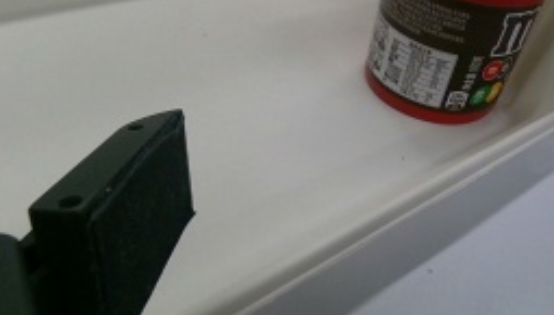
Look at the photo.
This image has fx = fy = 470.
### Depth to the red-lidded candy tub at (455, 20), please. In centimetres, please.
Approximately 17 centimetres

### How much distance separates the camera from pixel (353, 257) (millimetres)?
Approximately 155 millimetres

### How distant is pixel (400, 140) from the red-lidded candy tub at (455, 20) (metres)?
Approximately 0.05 metres

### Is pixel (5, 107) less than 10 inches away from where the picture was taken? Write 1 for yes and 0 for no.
1

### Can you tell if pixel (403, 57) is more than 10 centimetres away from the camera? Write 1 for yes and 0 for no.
1

